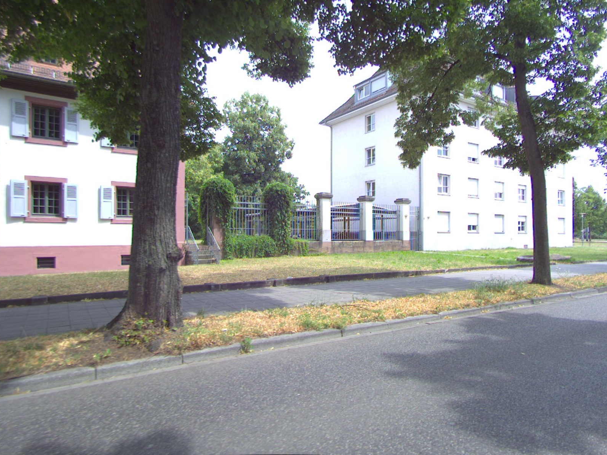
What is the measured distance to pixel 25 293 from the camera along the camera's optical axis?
22.4 ft

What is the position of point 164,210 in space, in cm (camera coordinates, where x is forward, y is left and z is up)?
(476, 181, 21)

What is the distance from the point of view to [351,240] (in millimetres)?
23448

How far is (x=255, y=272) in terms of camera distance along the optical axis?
11.5 m

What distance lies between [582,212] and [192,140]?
3166 inches

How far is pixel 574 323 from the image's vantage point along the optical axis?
6.39 m

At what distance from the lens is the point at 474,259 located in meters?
18.1

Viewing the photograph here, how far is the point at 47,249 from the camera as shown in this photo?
47.0ft

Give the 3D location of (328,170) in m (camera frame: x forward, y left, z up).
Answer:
(35.90, -2.37, 5.19)

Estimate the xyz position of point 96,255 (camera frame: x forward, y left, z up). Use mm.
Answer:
(15312, 8721, -1145)

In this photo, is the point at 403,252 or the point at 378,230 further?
the point at 378,230

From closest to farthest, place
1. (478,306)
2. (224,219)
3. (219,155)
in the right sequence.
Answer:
(478,306), (224,219), (219,155)

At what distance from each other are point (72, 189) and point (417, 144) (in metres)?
13.4

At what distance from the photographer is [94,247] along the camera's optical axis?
15.3 meters

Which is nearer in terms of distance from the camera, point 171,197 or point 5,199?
point 171,197

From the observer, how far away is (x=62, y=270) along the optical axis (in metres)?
11.7

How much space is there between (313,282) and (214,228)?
31.6 feet

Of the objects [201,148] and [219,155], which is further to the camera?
[219,155]

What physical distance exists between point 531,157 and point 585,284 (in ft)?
12.3

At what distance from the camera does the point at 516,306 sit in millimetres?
7832

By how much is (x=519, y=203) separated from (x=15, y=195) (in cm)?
3736

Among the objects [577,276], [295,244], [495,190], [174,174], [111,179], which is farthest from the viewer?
[495,190]

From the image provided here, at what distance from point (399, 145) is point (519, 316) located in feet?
22.7
